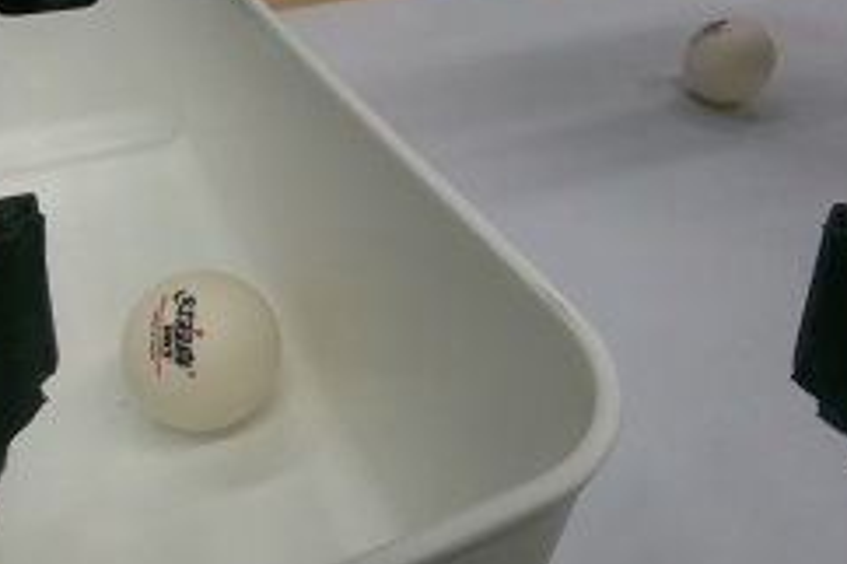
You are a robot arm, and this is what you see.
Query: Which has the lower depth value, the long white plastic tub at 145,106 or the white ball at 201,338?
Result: white ball
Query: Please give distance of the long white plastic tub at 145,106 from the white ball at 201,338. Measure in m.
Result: 0.168
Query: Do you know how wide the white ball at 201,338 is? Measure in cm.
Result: 3.8
